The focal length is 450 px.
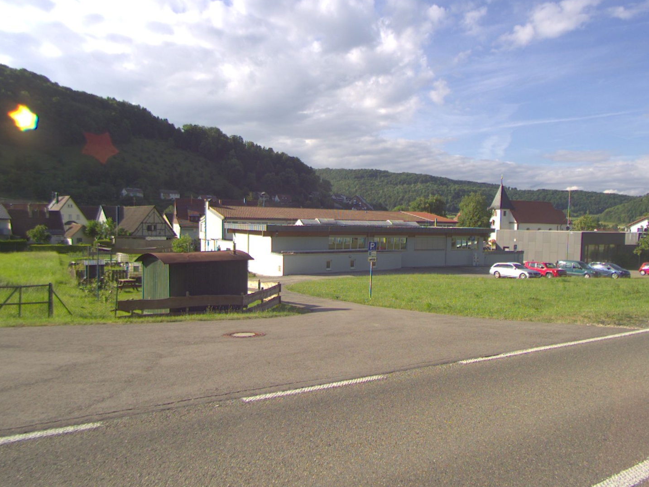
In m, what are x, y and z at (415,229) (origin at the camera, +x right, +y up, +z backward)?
(11.05, 1.71, -55.29)

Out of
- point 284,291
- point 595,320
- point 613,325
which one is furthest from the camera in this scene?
point 284,291

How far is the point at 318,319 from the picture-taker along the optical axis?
1061cm

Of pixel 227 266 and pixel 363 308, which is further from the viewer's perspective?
pixel 227 266

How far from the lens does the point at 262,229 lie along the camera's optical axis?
4534 cm

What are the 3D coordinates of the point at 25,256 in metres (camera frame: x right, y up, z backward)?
(-33.71, -1.43, -48.71)

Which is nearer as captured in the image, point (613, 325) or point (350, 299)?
point (613, 325)

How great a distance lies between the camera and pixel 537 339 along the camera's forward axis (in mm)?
7472

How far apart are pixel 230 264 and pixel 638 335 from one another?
38.6 ft

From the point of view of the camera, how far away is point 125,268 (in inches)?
1353

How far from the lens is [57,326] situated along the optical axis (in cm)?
900

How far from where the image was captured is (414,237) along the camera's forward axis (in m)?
55.2

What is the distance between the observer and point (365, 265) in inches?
1946

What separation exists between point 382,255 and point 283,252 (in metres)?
13.0

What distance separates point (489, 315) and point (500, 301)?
5.45m

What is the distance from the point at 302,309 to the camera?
1363 centimetres

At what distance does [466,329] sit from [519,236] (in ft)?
239

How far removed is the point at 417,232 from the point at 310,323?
47.2 metres

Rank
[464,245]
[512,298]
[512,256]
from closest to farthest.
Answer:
[512,298] → [464,245] → [512,256]

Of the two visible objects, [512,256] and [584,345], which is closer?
[584,345]

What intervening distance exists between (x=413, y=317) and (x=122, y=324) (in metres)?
6.68

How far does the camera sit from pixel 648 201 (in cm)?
3351

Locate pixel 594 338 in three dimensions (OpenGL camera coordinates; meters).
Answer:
(4.51, -1.52, -7.65)
